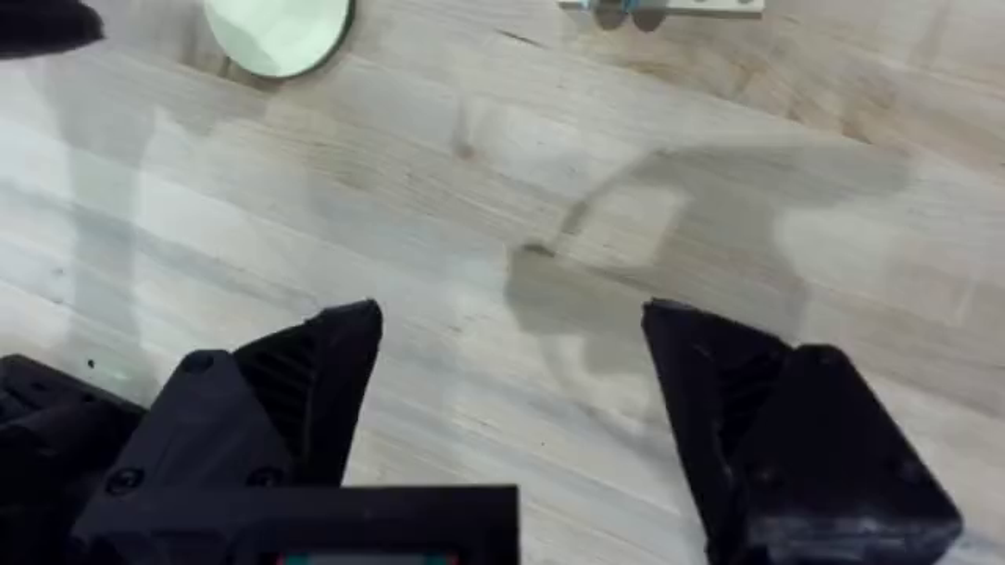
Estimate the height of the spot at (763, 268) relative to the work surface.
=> Its height is 0.0cm.
